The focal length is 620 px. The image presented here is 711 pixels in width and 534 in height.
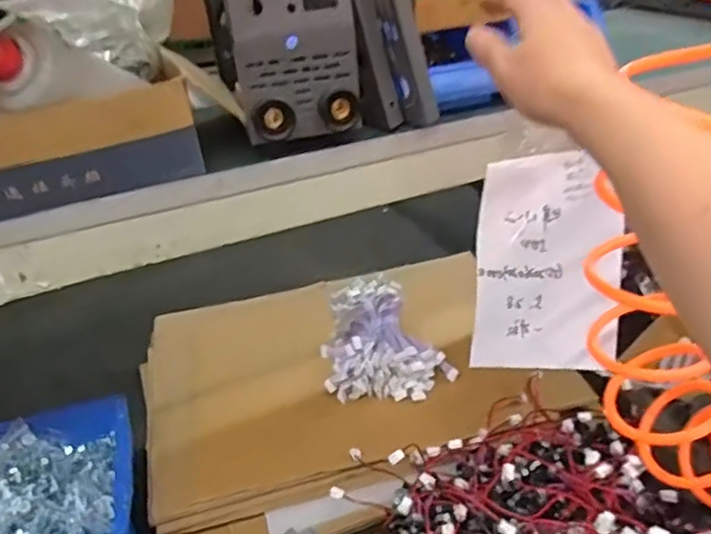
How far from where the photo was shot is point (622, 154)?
0.960 feet

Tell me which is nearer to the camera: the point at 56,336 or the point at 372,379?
the point at 372,379

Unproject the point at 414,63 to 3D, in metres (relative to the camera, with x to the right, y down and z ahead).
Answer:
(0.046, -0.155, 0.488)

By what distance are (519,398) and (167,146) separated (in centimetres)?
46.6

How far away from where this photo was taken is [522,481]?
55.9 cm

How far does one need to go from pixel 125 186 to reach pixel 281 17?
0.524ft

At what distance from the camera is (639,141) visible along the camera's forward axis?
284 mm

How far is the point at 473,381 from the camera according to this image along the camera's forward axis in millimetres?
738

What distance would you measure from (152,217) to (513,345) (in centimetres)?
33.3

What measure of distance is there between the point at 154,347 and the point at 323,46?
21.54 inches

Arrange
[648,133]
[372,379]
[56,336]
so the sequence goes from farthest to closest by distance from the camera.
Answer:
[56,336] > [372,379] > [648,133]

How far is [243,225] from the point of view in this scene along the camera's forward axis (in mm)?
509

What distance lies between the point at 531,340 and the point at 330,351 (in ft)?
0.861

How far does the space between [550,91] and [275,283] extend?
0.826 m

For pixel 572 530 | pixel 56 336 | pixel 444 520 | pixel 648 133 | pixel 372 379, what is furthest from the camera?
pixel 56 336

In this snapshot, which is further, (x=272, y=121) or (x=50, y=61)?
(x=272, y=121)

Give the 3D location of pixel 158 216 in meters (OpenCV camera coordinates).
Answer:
(-0.144, -0.036, 0.468)

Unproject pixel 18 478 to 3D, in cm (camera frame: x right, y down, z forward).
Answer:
(-31.0, 19.6, 57.6)

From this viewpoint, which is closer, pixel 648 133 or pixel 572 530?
pixel 648 133

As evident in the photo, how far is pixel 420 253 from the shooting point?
1158mm

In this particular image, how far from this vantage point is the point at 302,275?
1117 mm

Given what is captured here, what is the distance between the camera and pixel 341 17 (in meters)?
0.461

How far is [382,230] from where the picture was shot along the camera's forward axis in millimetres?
1151
